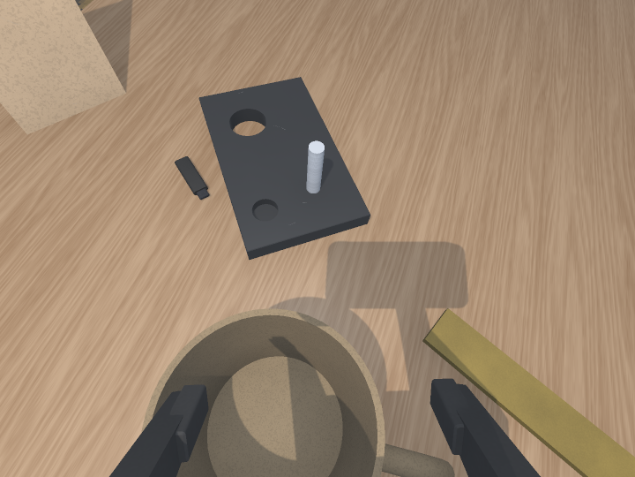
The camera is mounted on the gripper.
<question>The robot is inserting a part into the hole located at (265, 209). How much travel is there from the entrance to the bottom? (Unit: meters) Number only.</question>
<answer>0.007</answer>
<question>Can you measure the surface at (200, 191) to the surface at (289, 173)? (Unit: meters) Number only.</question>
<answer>0.072</answer>
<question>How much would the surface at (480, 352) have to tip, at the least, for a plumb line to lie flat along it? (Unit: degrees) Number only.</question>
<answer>90</answer>
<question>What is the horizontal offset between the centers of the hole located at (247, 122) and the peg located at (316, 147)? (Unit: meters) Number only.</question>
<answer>0.087</answer>
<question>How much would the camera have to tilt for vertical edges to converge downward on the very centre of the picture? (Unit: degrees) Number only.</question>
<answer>28</answer>
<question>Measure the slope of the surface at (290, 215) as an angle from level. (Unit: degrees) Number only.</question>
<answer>0</answer>
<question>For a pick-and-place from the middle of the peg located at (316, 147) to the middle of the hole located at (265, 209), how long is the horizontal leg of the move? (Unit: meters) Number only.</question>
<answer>0.042</answer>
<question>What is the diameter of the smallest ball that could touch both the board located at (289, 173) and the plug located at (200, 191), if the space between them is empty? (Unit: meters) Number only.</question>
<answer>0.014</answer>
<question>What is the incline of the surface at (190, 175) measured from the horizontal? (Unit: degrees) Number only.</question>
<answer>1</answer>
